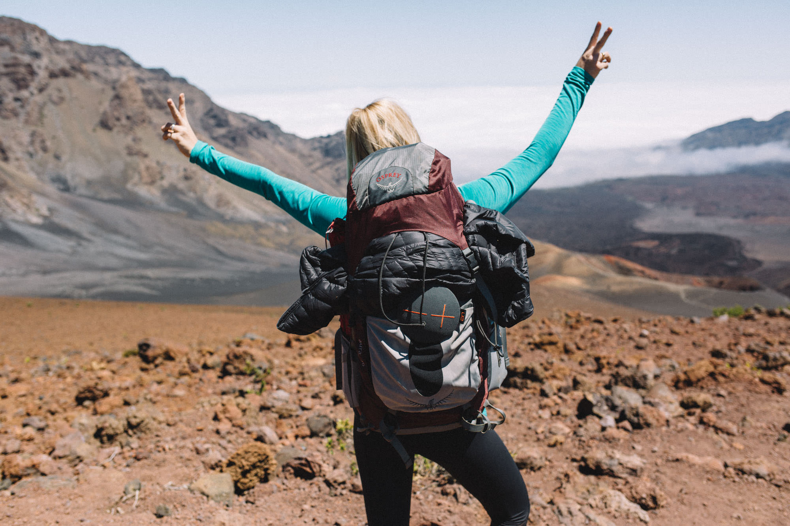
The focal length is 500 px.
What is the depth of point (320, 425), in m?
3.641
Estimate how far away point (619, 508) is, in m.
2.691
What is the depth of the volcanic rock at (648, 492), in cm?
272.5
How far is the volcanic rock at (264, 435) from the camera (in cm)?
353.3
